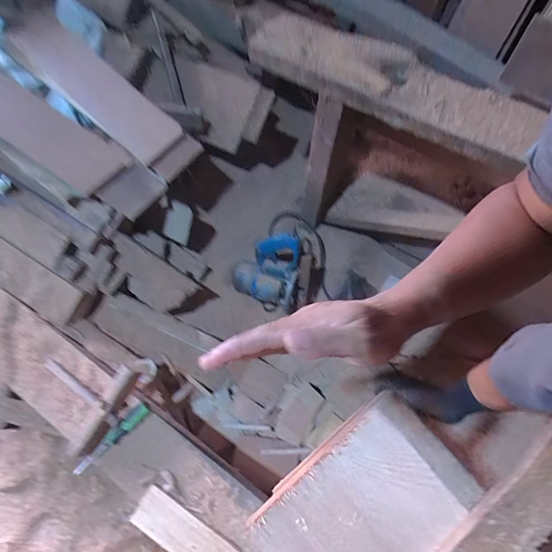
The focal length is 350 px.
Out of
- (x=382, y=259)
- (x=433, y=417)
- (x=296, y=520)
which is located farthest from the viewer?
(x=382, y=259)

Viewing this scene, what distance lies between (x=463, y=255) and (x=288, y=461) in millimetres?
786

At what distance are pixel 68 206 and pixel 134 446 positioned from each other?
0.571 metres

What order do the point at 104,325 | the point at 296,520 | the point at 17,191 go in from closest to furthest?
the point at 296,520, the point at 17,191, the point at 104,325

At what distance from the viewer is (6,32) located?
851 mm

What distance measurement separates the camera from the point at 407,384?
1069mm

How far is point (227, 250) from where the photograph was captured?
1168 millimetres

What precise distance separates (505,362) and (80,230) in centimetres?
97.4

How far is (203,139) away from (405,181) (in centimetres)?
58.2

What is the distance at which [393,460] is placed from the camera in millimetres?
277

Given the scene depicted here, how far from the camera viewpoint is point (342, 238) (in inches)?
44.68

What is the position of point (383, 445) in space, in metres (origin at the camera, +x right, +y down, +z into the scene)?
(0.086, 0.135, 0.281)

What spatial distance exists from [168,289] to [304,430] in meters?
0.532

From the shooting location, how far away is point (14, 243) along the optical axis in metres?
0.815

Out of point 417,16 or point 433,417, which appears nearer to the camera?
point 417,16

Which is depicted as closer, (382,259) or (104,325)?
(104,325)

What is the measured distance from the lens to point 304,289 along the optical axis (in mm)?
1049

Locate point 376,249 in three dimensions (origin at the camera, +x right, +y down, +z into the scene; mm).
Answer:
(332, -90, 1169)

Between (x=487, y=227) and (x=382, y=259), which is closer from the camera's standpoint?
(x=487, y=227)

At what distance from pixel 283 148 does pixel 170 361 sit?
860mm

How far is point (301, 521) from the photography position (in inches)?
10.28

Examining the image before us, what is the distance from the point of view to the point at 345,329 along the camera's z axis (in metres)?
0.275

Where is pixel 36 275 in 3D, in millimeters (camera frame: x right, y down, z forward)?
(-567, -2, 834)
